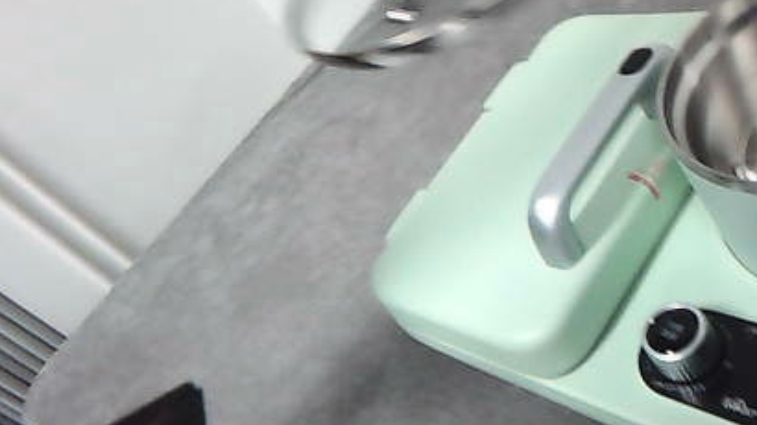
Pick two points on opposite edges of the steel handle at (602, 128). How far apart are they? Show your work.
True size ≈ 12.9 cm
Endpoints: (542, 255), (642, 47)
Size in the image = √((642 - 542)² + (255 - 47)²) = 231 px
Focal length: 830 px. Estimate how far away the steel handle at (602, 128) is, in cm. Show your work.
Depth = focal length × true size / size in the image = 830 × 12.9 / 231 = 46.4 cm
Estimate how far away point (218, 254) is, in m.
0.830
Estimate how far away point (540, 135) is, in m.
0.524
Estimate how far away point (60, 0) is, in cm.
141.3
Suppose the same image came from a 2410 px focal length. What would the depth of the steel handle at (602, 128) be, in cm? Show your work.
Depth = focal length × true size / size in the image = 2410 × 12.9 / 231 = 134.6 cm
